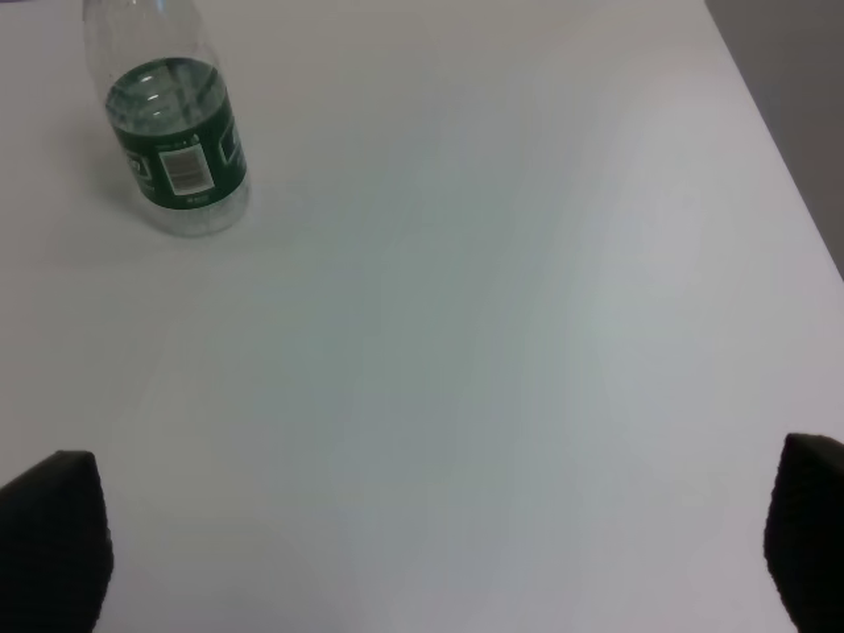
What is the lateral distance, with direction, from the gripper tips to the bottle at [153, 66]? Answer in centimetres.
Looks like 12.7 cm to the left.
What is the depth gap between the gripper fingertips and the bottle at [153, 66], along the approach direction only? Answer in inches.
Roughly 11.5 in ahead of the tips.
